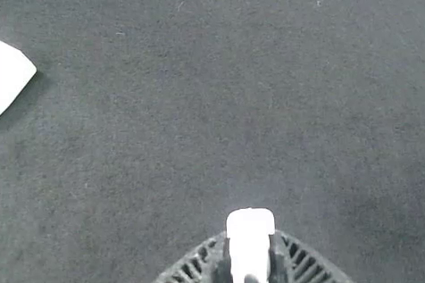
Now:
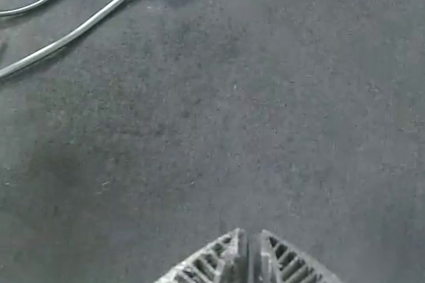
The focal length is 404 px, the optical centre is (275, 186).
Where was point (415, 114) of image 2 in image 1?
[270, 150]
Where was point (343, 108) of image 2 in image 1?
[200, 168]
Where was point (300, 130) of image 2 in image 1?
[164, 204]
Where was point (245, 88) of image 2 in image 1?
[97, 183]
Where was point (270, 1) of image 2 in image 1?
[100, 93]
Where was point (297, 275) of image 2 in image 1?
on the gripper
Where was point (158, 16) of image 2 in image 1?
out of view
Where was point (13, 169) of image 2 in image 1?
out of view
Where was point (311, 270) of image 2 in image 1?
on the gripper
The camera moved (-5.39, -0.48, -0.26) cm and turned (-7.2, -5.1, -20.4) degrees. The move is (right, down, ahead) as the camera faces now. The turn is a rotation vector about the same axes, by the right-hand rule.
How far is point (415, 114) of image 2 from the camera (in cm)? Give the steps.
Same point in image 1: (270, 150)
Lens distortion: small
Without the rotation = (270, 150) rotated by (7.2, 5.1, 20.4) degrees = (328, 106)
Shift in x = 328 - 415 = -87 px
Pixels from centre = 328 - 275 = 53 px
Depth = (focal length · move right - pixels from centre · move ahead) / shift = (404 · (-5.39) - 53 · (-0.26)) / (-87) = (-2177.56 - (-13.78)) / (-87) = -2163.78 / (-87) = 24.9 cm
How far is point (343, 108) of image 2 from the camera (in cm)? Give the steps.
Same point in image 1: (200, 168)
Lens distortion: small
Without the rotation = (200, 168) rotated by (7.2, 5.1, 20.4) degrees = (255, 99)
Shift in x = 255 - 343 = -88 px
Pixels from centre = 255 - 275 = -20 px
Depth = (focal length · move right - pixels from centre · move ahead) / shift = (404 · (-5.39) - (-20) · (-0.26)) / (-88) = (-2177.56 - 5.2) / (-88) = -2182.76 / (-88) = 24.8 cm
